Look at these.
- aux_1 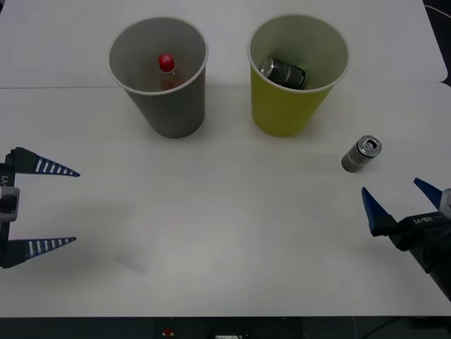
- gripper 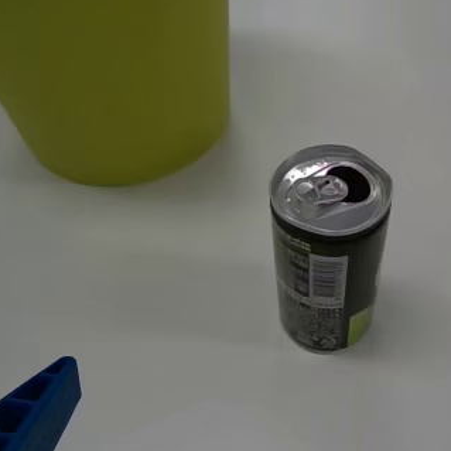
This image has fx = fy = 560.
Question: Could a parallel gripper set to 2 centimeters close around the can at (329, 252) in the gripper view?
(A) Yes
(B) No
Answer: (B) No

